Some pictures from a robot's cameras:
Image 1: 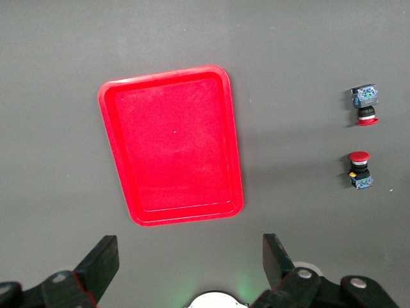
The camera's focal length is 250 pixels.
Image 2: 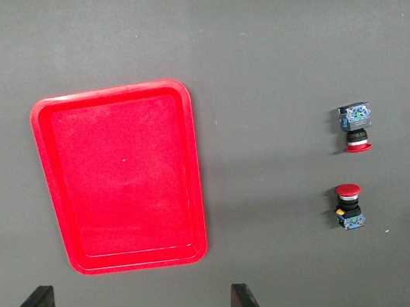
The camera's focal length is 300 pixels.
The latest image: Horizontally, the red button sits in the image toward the right.
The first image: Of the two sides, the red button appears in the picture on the right.
